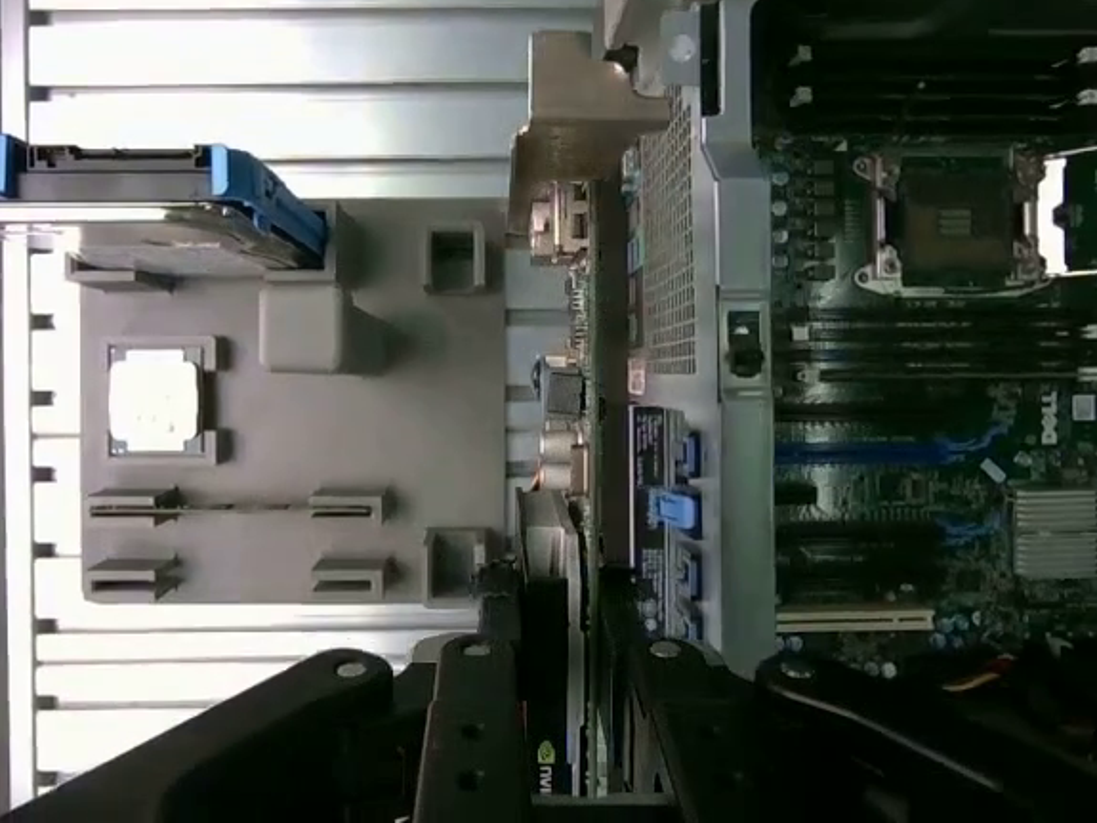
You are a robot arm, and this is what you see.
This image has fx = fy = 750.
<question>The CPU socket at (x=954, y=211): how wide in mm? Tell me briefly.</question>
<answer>A grasp on the CPU socket at (x=954, y=211) requires a jaw opening of about 81 mm.</answer>
